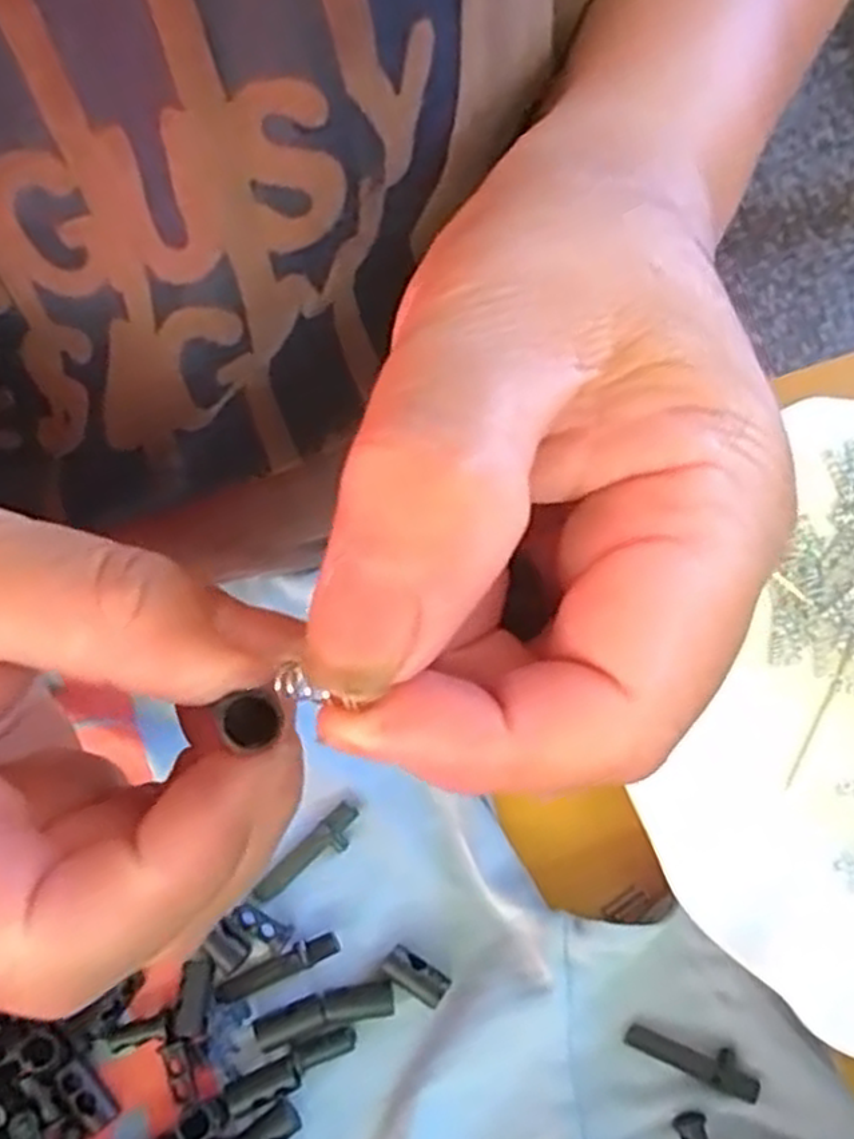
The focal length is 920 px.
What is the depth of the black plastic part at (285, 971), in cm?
24.3
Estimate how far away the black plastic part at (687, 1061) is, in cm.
24.1
